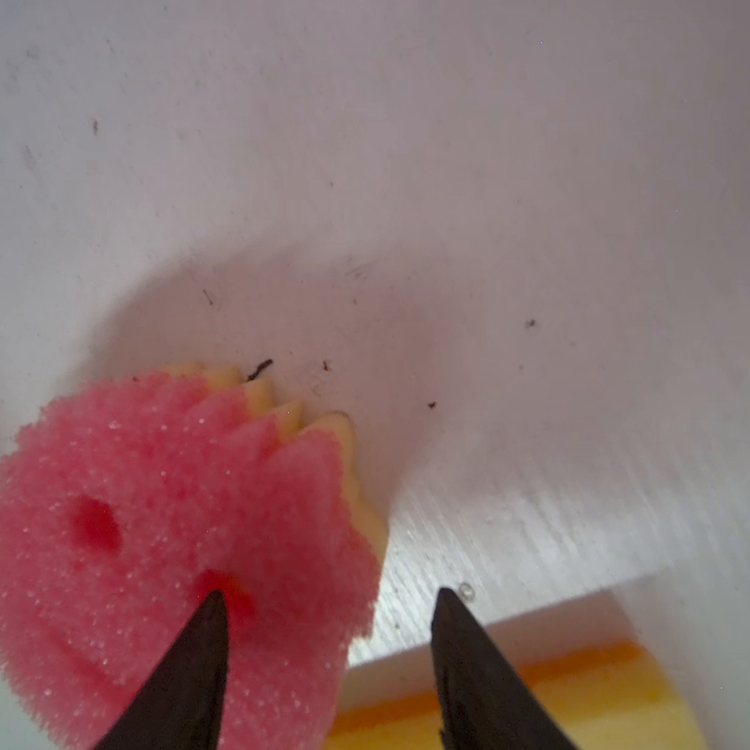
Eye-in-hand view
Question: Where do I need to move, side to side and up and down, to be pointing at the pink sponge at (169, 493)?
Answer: Left 1.3 inches, then up 1.0 inches

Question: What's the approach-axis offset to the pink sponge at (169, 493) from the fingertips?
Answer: About 0.4 inches

